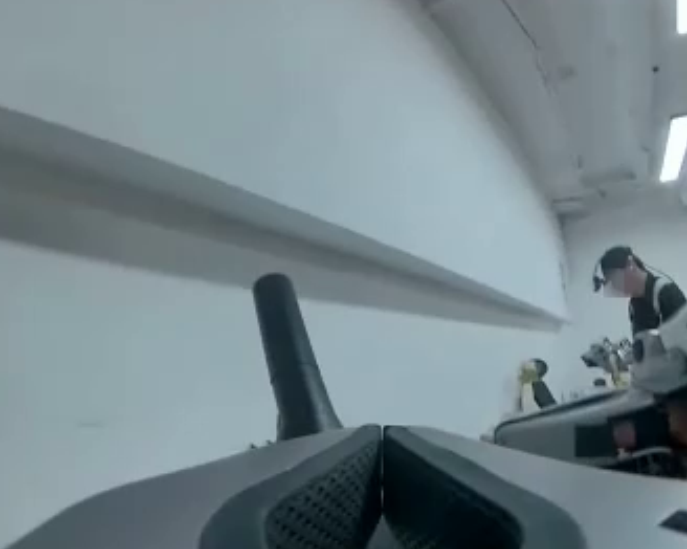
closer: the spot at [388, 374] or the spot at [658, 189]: The spot at [388, 374].
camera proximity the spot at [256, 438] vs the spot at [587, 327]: The spot at [256, 438].
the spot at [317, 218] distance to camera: 2.3 ft.
